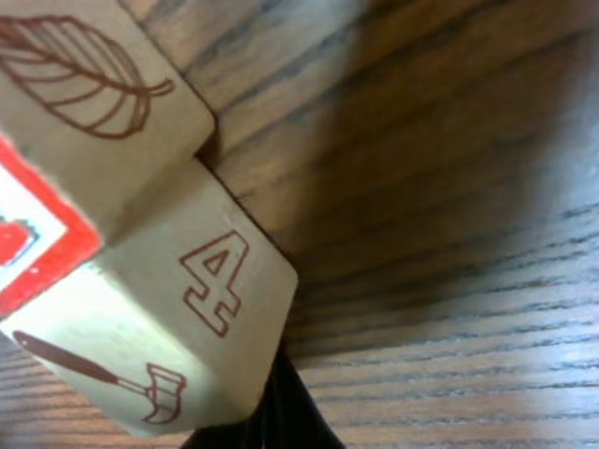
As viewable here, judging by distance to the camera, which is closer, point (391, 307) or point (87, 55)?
point (87, 55)

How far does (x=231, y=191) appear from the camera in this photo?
0.232 feet

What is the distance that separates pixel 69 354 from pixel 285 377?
0.124ft

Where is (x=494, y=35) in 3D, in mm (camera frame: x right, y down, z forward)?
(23, -23, 50)

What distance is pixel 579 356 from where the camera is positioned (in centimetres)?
7.6

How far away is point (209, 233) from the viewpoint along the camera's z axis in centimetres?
6.4

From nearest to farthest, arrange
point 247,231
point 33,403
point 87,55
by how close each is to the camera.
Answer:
point 87,55
point 247,231
point 33,403

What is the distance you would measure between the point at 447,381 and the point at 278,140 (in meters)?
0.06

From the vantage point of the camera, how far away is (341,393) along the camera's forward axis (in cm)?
9.8

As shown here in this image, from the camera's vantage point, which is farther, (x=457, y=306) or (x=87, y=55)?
(x=457, y=306)

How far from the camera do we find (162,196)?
0.192ft

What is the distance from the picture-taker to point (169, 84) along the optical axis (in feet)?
0.19

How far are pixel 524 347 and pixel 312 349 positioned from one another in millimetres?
41

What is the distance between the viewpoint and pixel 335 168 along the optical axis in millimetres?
64

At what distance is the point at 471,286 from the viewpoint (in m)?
0.07

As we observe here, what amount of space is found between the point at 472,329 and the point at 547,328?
12mm

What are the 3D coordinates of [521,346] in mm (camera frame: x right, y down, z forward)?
(40, 22, 78)

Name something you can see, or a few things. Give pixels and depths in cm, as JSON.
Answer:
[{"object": "table", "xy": [489, 251], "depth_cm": 6.7}]
